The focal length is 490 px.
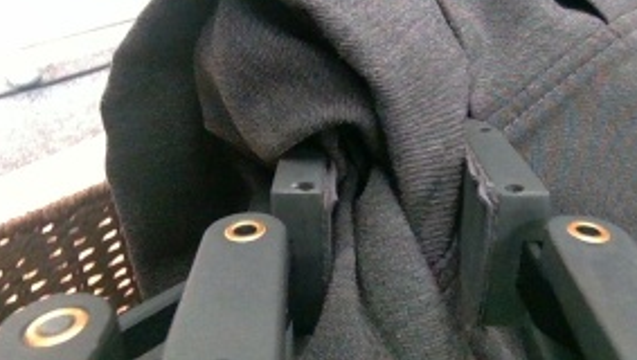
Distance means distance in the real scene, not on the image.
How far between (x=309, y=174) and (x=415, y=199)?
0.021 metres

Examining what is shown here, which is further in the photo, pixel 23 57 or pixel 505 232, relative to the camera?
pixel 23 57

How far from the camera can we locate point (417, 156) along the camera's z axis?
3.54 inches

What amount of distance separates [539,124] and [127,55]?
8.9 centimetres

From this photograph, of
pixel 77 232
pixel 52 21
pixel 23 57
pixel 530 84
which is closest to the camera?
pixel 530 84

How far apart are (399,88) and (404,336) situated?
44 mm

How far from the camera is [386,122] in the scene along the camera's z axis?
0.294 feet

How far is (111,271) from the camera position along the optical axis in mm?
296

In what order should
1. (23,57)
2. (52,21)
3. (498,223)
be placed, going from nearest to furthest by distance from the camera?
1. (498,223)
2. (23,57)
3. (52,21)

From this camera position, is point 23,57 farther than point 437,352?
Yes

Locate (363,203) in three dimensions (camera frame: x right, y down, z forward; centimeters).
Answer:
(0.9, 0.5, 9.5)

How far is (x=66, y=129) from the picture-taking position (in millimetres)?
1384

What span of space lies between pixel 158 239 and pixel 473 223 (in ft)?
0.252

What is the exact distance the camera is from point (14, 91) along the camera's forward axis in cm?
147.8

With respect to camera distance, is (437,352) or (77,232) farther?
(77,232)

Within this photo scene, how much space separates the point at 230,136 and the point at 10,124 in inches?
59.65

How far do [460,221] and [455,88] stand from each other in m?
0.027

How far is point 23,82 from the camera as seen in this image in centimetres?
150.0

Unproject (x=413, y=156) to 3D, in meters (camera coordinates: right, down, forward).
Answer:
(0.018, -0.004, 0.090)

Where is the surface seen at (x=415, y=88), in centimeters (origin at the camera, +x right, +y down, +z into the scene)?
(1.8, -1.7, 9.1)

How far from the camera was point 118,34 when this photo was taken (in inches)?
68.59

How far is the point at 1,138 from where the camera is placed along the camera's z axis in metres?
1.339

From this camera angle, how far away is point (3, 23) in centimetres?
169.6
